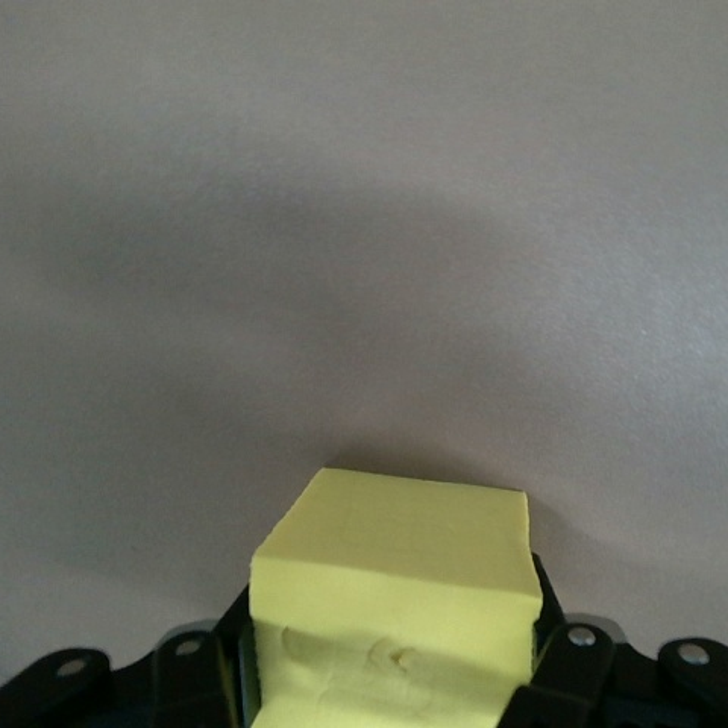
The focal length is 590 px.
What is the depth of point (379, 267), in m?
0.167
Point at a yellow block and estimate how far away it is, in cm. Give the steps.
Location: (398, 592)
Edges: (251, 598), (540, 598)
Size in pixels = 540 - 251 = 289 px
Actual size ≈ 5.9 cm
Depth = focal length · actual size / size in pixels = 590 · 5.9 / 289 = 12.0 cm
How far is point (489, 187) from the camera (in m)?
0.162
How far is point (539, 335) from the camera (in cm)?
16.7
